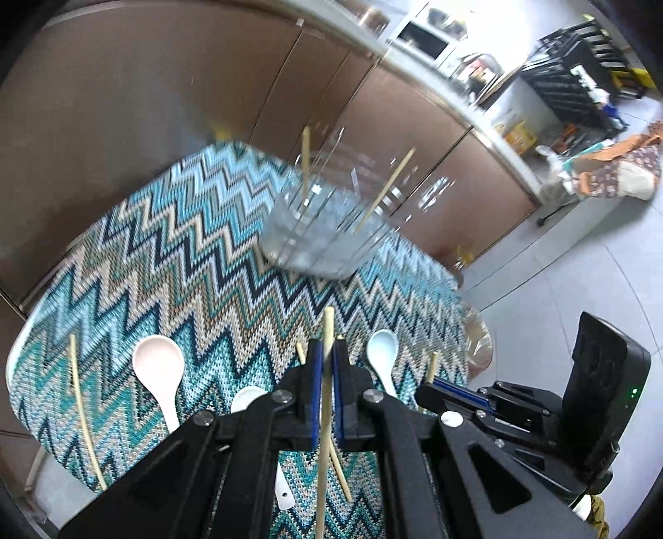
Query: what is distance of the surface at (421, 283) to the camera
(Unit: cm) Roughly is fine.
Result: 46
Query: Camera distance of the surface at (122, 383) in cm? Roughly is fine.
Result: 16
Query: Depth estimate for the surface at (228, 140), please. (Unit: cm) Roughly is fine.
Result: 43
